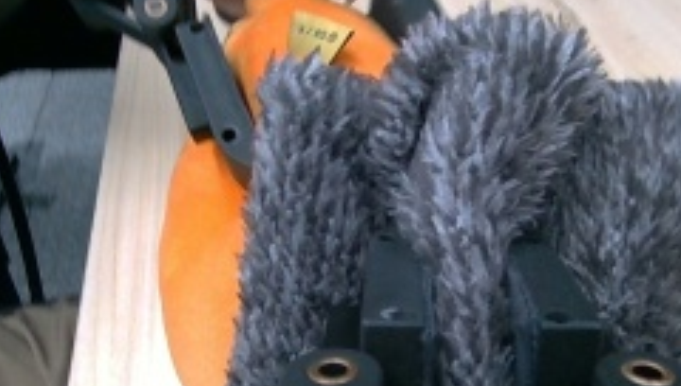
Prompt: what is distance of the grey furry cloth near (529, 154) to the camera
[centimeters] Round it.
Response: 8 cm

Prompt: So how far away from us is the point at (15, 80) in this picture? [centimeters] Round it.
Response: 175 cm

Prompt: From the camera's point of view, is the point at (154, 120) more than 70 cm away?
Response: No

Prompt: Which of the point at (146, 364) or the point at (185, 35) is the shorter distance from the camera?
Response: The point at (185, 35)

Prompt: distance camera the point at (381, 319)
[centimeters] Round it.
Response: 7 cm

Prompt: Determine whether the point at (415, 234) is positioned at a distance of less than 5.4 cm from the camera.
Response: No

